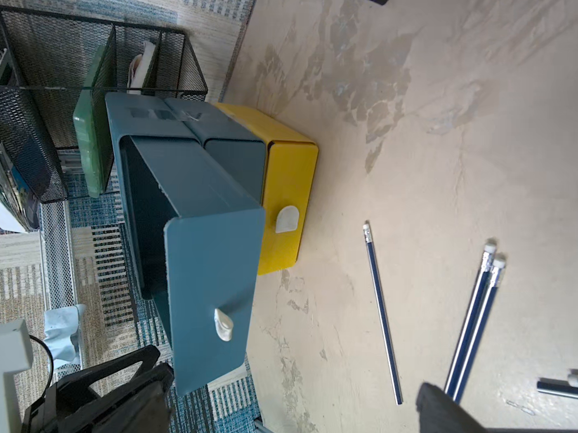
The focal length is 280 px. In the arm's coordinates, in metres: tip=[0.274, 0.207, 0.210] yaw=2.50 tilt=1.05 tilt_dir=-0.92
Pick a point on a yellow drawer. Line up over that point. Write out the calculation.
Yellow drawer: at (291, 157)
Spot straight below the gripper: (535, 291)
Error right in the picture ≈ -0.236 m
Error up in the picture ≈ 0.095 m
Picture right, in the arm's axes = (cos(yaw), sin(yaw)) = (cos(2.50), sin(2.50)) = (-0.801, 0.598)
Picture up, in the arm's axes = (-sin(yaw), cos(yaw)) = (-0.598, -0.801)
Move = error right × picture right + error up × picture up = -0.236 × (-0.801, 0.598) + 0.095 × (-0.598, -0.801) = (0.132, -0.217) m
Goal = tip + move = (0.274, 0.207) + (0.132, -0.217) = (0.406, -0.010) m
Length of the move = √(0.132² + (-0.217)²) = 0.254 m
Lined up before moving (within 0.02 m)? 0.254 ≥ 0.02, so no
